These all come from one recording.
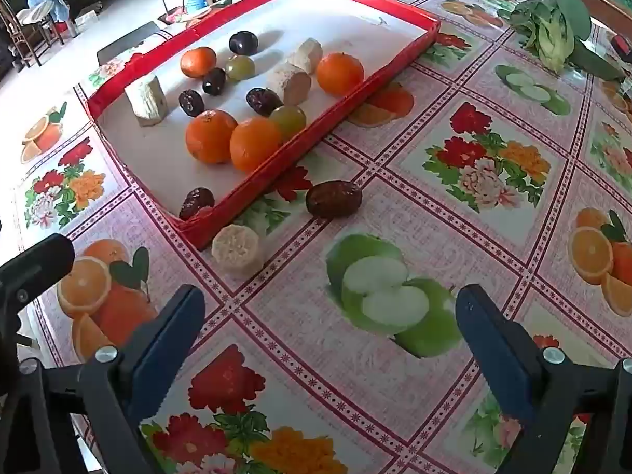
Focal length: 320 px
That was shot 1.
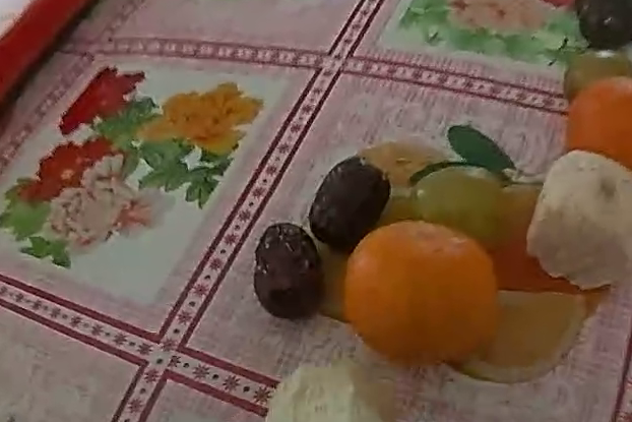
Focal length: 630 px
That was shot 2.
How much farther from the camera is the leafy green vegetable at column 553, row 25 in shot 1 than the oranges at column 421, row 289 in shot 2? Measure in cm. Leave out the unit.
13.4

